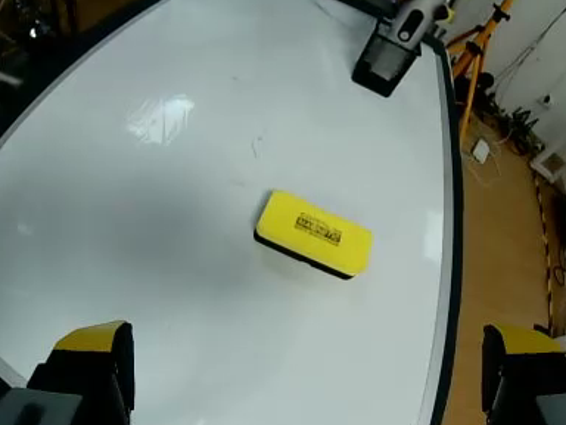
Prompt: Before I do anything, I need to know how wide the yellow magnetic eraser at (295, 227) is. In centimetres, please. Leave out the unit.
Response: 5.1

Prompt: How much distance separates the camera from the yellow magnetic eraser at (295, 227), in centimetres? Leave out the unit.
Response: 28.9

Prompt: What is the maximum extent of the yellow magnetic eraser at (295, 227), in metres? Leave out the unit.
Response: 0.111

